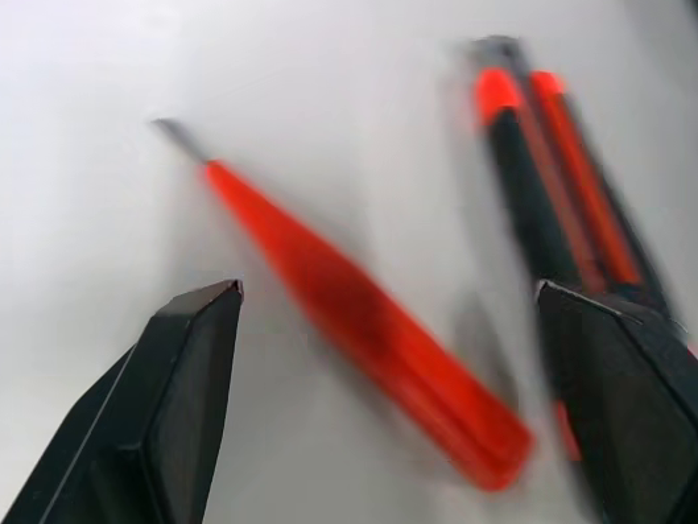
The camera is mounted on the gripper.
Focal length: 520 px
(1) Tell me the distance from the camera to the thin orange screwdriver at pixel 356,310.
Solution: 4.8 inches
(2) Tell me the distance from the camera to pixel 401,98.
Solution: 6.3 inches
(3) Tell me the distance from the camera to pixel 206,445.
Solution: 3.0 inches
(4) Tell me the distance from the camera to pixel 203,466.
Solution: 3.0 inches
(5) Tell me the distance from the camera to pixel 227,170.
Solution: 5.2 inches
(6) Tell me the distance from the camera to pixel 408,343.
Solution: 4.7 inches
